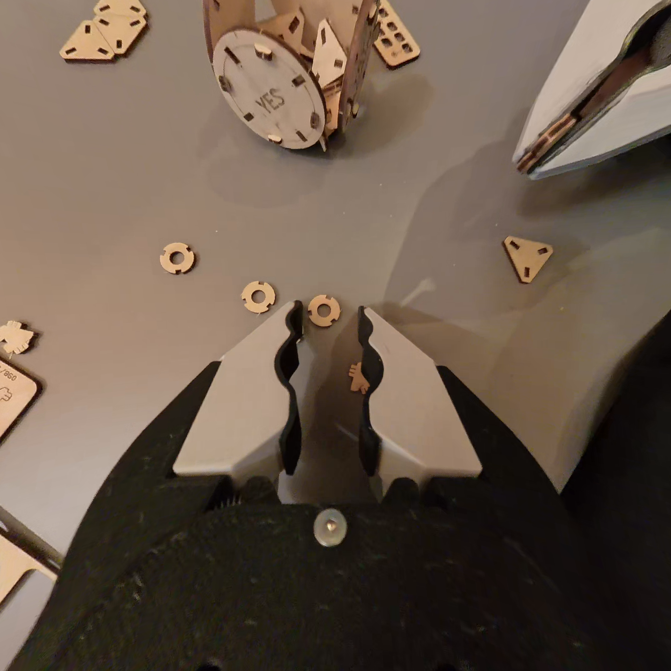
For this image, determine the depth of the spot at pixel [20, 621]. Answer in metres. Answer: 0.122 m
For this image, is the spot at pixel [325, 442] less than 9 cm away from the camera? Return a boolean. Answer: false
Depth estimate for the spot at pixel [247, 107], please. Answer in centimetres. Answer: 13.9 cm
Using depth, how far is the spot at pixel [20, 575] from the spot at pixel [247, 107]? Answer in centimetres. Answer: 23.5 cm
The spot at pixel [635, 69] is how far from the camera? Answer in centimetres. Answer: 12.4 cm
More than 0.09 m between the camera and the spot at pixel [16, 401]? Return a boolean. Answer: true
